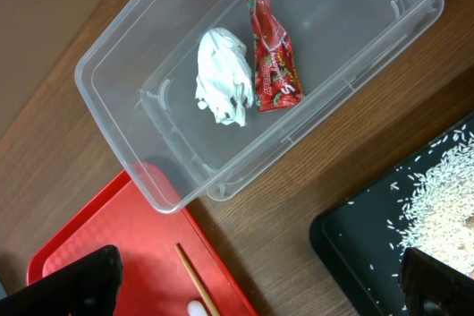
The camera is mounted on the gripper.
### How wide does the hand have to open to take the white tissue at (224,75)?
Roughly 60 mm.

